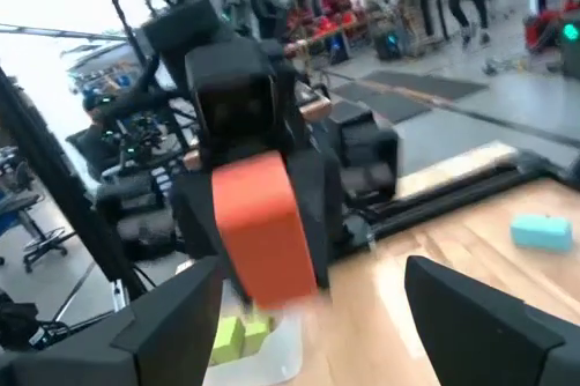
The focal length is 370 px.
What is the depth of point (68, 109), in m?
4.672
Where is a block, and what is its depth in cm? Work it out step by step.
Pixel: (538, 231)
Endpoints: (540, 248), (544, 216)
Apparent size = sqrt((544 - 540)**2 + (248 - 216)**2) = 32 px
Real size ~ 4.2 cm
Distance = focal length * real size / apparent size = 370 * 4.2 / 32 = 48.6 cm
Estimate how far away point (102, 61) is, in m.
4.615
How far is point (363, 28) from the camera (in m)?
5.699
